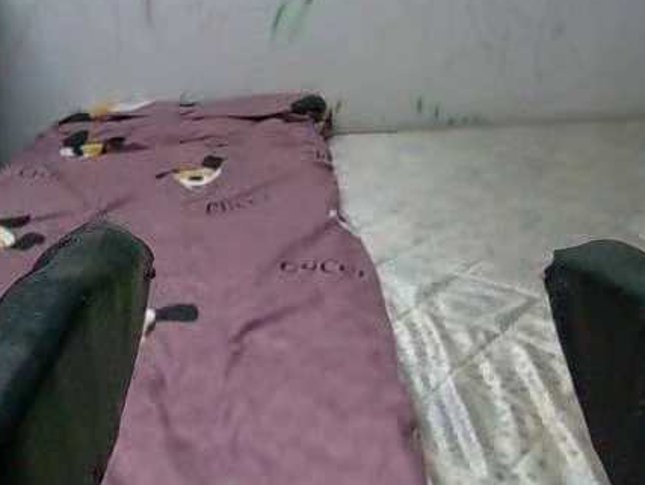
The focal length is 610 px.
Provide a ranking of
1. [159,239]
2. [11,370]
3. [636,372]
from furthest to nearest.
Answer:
[159,239] > [636,372] > [11,370]

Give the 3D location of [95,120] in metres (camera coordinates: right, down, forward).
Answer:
(-0.473, -0.255, 1.267)

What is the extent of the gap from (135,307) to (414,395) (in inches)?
18.78

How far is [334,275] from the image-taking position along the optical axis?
0.702m

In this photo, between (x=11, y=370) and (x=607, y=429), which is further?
(x=607, y=429)

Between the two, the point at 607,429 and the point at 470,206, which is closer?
the point at 607,429

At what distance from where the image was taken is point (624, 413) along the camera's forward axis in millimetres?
84

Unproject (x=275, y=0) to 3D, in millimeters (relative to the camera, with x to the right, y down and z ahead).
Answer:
(-100, -510, 1292)

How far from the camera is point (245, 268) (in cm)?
72.5

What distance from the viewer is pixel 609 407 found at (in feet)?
0.288

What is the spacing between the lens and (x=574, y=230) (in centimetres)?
85.4

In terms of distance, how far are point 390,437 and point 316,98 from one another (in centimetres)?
93.6

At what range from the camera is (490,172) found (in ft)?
3.603

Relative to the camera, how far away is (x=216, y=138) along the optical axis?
1.200 m

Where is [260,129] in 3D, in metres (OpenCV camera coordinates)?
(-0.124, -0.226, 1.224)

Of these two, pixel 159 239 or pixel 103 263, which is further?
pixel 159 239

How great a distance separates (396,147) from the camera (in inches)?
50.26

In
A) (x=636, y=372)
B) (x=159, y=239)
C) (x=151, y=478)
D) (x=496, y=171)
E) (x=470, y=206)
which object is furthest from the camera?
(x=496, y=171)

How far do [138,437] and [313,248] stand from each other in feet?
1.154

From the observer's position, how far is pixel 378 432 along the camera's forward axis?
0.447 metres

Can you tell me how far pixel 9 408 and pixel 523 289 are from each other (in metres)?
0.697

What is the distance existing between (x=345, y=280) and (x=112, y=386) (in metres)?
0.615

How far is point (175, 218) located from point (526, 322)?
0.493 metres
